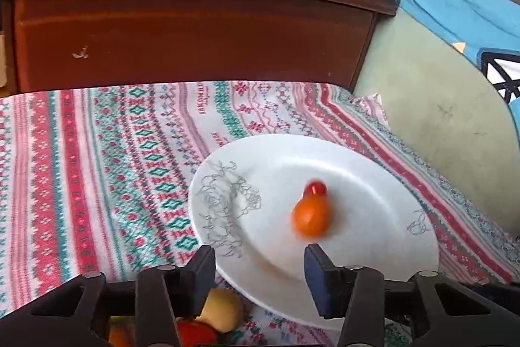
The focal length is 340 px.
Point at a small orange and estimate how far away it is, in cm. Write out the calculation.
Pixel: (312, 213)
Endpoints: (309, 236), (312, 194)
Size in pixels = sqrt((312 - 309)^2 + (236 - 194)^2) = 42 px
Real size: about 3.1 cm
Distance from the camera = focal length * real size / size in pixels = 340 * 3.1 / 42 = 25.1 cm
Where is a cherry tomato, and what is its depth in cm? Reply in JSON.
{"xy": [314, 188], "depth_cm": 26.4}
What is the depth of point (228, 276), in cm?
19.3
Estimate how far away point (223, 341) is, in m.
0.174
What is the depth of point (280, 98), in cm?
40.5
